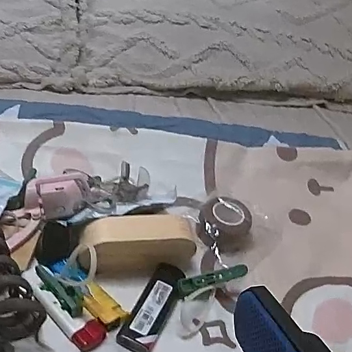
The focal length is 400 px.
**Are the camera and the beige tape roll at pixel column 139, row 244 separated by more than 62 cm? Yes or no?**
No

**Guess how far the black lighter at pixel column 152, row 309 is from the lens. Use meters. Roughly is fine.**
0.27

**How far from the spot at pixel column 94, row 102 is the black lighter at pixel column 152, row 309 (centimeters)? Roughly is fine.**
37

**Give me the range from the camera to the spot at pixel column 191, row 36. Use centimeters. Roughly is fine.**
62

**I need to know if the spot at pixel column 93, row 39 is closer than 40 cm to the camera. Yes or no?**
No

